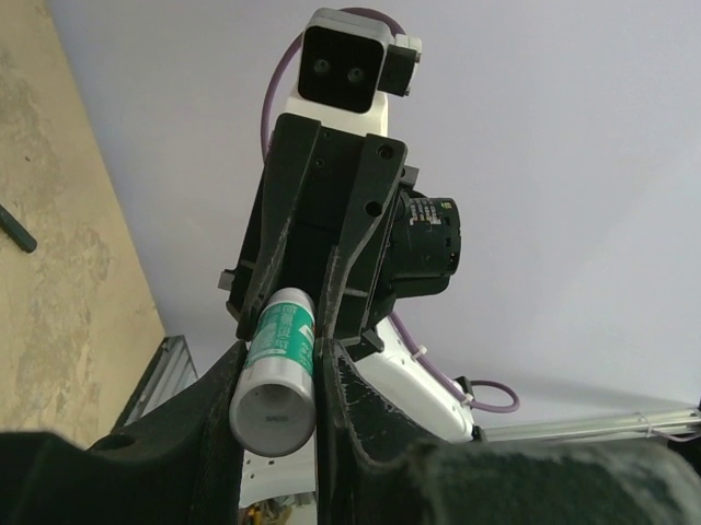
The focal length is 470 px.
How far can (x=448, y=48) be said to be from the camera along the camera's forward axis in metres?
0.64

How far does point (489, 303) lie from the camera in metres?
0.81

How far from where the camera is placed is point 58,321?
1.675 feet

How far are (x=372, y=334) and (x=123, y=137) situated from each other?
51.9 cm

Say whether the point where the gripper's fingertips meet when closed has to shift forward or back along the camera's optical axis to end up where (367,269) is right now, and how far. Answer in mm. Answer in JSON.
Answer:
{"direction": "forward", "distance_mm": 88}

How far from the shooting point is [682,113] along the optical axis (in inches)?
26.66

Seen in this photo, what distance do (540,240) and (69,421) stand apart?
702mm

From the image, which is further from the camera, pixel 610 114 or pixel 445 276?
pixel 610 114

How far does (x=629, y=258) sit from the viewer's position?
2.549 feet

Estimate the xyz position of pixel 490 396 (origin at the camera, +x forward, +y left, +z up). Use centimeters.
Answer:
(90.5, -26.1, -25.3)

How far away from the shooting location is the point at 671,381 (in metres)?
0.89

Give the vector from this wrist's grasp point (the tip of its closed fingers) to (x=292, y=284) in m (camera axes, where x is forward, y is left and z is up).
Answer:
(0.048, 0.005, 0.016)

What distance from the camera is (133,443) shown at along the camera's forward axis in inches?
2.56

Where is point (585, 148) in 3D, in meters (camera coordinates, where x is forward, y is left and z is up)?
(0.697, -0.334, 0.164)

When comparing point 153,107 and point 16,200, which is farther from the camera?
point 153,107

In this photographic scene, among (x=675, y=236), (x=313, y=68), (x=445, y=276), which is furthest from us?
(x=675, y=236)

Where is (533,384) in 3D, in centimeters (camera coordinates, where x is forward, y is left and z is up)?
(89.4, -33.7, -22.6)

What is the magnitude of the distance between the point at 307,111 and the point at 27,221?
0.40 m

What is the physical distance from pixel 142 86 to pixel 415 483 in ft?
2.41

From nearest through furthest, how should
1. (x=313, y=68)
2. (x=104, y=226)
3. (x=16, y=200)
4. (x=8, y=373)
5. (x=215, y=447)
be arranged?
(x=215, y=447) < (x=313, y=68) < (x=8, y=373) < (x=16, y=200) < (x=104, y=226)

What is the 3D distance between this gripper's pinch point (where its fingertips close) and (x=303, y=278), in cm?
5.4

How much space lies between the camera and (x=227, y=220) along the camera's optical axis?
742 mm

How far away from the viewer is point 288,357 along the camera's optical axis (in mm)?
112

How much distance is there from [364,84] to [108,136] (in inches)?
22.11

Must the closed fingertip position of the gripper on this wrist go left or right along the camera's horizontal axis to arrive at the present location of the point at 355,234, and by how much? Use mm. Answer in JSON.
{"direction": "right", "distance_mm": 21}

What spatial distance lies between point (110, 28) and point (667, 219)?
2.812 feet

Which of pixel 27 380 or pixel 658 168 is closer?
pixel 27 380
